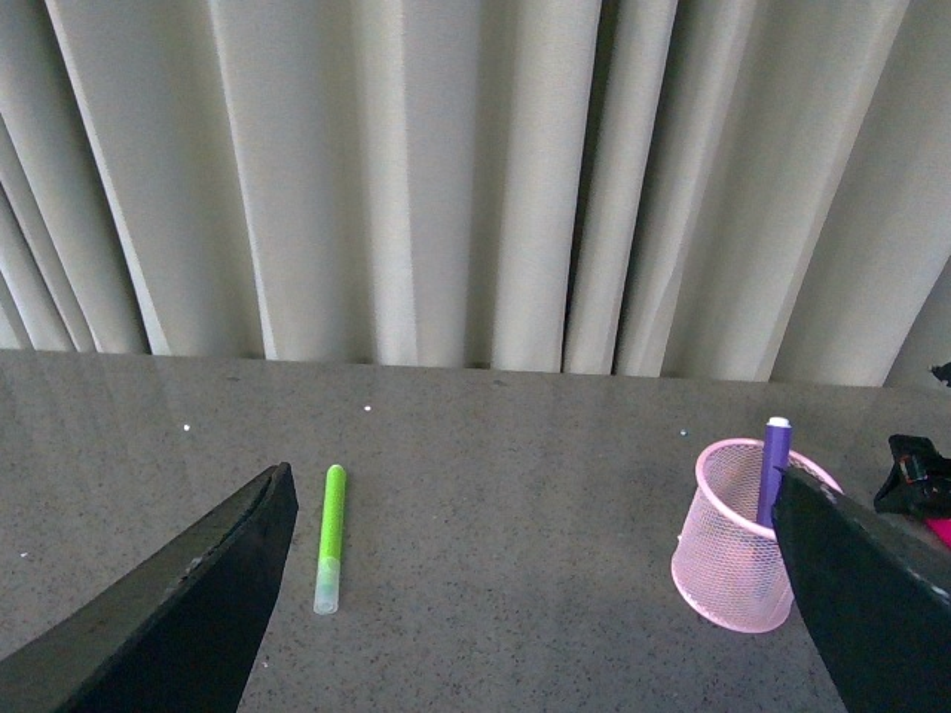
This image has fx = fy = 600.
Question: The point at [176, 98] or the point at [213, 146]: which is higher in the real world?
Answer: point at [176, 98]

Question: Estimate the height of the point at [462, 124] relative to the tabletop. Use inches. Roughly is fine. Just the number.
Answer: 10

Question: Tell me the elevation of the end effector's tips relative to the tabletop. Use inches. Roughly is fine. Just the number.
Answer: 11

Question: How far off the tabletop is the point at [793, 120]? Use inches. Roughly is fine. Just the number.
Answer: 11

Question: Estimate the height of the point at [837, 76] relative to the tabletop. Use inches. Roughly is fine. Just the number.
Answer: 13

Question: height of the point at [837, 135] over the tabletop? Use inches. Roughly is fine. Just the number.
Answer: 11

